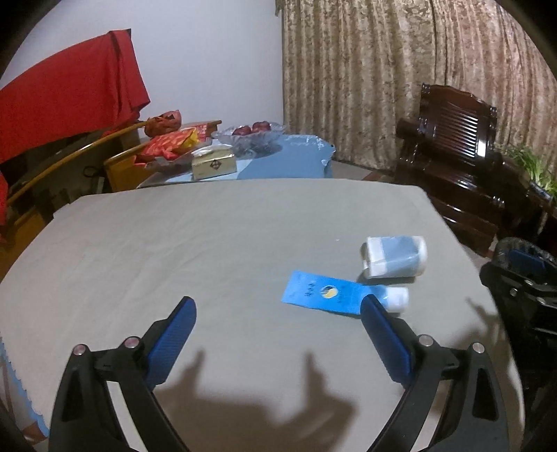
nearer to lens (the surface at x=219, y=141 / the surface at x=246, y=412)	The surface at x=246, y=412.
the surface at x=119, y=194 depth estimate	542 millimeters.
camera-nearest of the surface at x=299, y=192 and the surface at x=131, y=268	The surface at x=131, y=268.
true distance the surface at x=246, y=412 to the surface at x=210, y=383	44 millimeters.
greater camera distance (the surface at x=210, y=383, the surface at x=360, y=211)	The surface at x=360, y=211.
